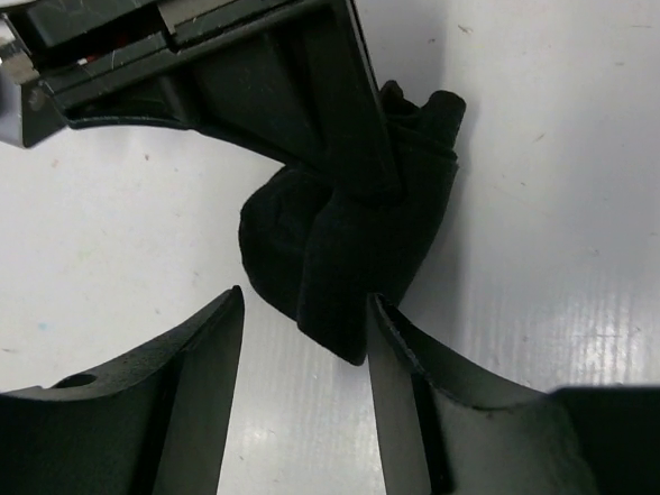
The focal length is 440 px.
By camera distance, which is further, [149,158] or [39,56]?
[149,158]

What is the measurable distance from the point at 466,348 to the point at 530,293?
0.113ft

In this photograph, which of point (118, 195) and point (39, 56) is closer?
point (39, 56)

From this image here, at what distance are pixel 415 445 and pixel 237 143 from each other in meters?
0.118

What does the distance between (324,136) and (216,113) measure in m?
0.038

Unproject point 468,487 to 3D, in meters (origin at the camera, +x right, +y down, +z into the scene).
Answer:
(0.018, 0.031, 0.056)

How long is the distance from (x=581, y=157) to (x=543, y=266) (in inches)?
1.80

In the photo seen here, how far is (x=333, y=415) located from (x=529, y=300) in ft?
0.330

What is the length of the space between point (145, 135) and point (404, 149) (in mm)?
164

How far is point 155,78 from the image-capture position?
13.7 centimetres

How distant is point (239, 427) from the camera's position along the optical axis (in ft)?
0.722

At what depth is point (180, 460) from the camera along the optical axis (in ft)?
0.278

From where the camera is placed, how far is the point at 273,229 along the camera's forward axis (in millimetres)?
187

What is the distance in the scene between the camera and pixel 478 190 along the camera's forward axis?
0.615ft

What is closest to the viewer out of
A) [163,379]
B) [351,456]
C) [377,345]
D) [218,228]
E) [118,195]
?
[163,379]

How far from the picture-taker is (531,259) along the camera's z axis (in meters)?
0.179

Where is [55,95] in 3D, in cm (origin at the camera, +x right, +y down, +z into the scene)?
(-8.7, -4.8, 13.6)

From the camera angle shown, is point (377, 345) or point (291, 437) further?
point (291, 437)

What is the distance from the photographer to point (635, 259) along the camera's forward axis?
0.547ft

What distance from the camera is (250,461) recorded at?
217 mm

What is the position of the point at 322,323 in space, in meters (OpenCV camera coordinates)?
(-0.003, 0.030, 0.174)

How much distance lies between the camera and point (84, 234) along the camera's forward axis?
26.3cm

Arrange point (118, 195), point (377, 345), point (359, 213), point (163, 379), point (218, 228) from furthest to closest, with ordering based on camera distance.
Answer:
point (118, 195) → point (218, 228) → point (359, 213) → point (377, 345) → point (163, 379)
